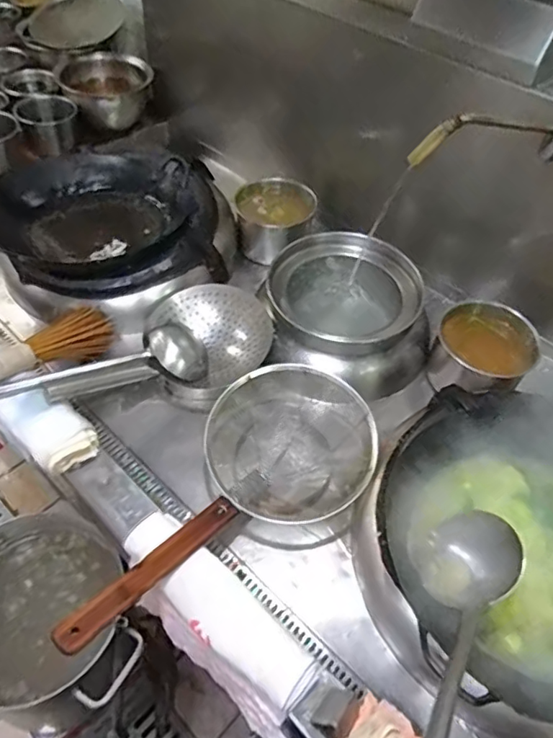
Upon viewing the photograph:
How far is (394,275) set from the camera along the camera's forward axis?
1.185 meters

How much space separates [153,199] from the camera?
1.319 meters

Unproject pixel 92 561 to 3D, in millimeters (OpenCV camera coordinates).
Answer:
(-341, 356, 1019)

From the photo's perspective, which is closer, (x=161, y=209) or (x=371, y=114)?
(x=161, y=209)

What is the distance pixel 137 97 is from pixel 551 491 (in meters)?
1.426

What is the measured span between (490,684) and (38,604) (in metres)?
0.738

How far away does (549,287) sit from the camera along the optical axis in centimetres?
124.8

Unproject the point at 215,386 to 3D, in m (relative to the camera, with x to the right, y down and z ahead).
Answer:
(-0.120, 0.035, 1.081)

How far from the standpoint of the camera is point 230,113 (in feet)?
5.783

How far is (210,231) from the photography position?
1.189 meters

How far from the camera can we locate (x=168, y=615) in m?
0.791

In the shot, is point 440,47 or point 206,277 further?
point 206,277

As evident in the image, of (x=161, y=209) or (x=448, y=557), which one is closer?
(x=448, y=557)

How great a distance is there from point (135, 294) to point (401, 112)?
94.7 cm

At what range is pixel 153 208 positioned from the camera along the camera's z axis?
131.4cm

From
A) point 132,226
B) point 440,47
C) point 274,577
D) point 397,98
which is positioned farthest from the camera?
point 397,98

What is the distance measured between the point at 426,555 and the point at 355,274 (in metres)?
0.581

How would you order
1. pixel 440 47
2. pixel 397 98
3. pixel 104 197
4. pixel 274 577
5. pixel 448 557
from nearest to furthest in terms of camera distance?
pixel 448 557 < pixel 274 577 < pixel 440 47 < pixel 104 197 < pixel 397 98

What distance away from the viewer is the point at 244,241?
1351mm

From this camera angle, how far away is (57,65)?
1575mm

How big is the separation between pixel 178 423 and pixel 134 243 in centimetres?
42.4

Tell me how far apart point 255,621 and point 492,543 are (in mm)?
347

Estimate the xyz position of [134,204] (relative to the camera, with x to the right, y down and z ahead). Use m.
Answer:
(-0.340, -0.393, 1.314)
